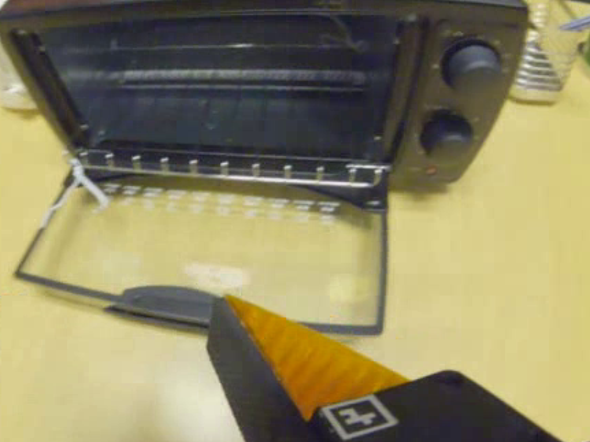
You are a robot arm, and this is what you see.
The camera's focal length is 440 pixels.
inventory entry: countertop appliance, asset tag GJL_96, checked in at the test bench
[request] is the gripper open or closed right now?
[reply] it looks closed
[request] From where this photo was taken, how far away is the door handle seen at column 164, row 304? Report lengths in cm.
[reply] 31.3
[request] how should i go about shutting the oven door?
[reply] lift it gently by the handle and swing it up without forcing it, since the panel is see-through and could be glass.
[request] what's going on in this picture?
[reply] a black toaster oven sits on a pale yellow tabletop with its glass door folded down, and part of a black and orange gripper shows in front of it.
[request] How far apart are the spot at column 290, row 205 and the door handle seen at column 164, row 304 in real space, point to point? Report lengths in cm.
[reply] 14.1
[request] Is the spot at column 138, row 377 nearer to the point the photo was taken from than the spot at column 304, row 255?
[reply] Yes.
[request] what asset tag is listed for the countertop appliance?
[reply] the asset tag listed is GJL_96.
